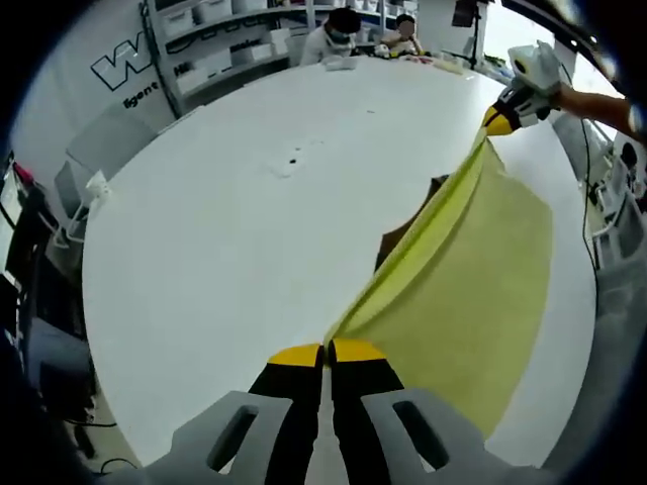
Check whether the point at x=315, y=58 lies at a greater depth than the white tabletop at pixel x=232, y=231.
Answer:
yep
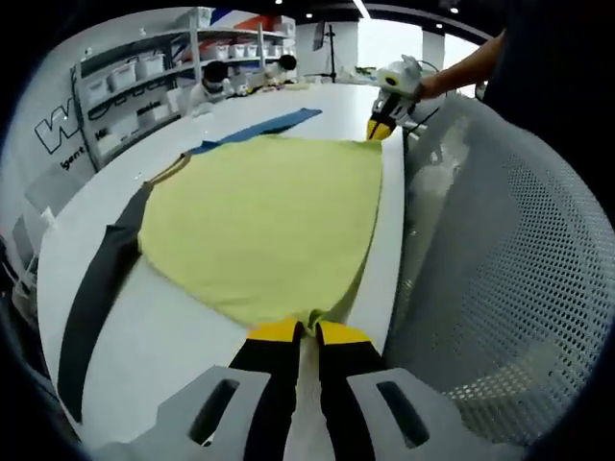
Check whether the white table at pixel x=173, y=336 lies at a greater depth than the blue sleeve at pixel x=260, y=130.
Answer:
nope
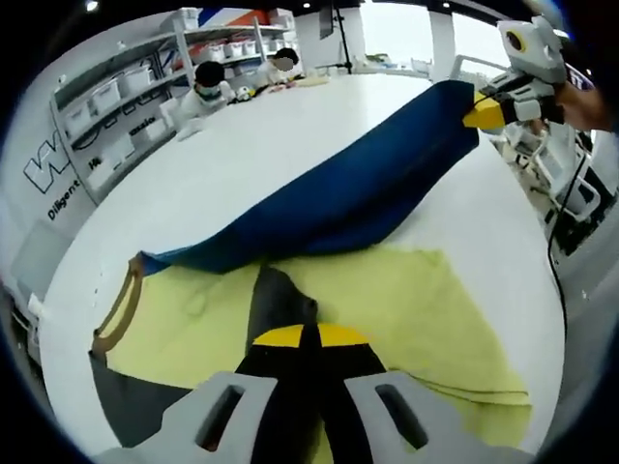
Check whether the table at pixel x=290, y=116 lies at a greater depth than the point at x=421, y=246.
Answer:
yep
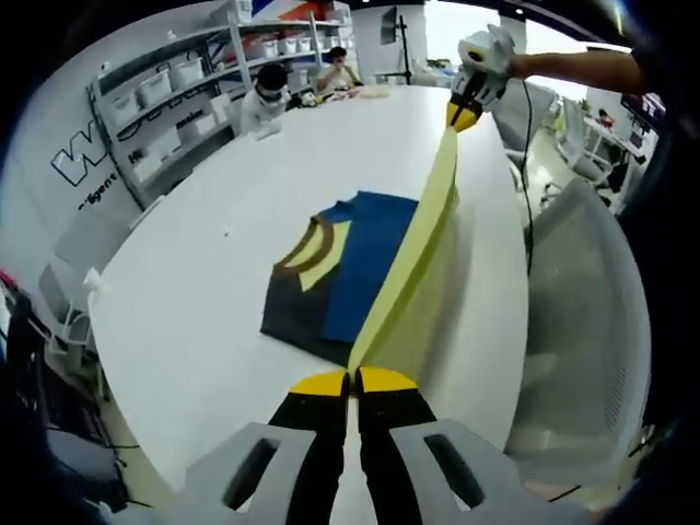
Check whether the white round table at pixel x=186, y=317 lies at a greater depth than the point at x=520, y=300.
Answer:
yep
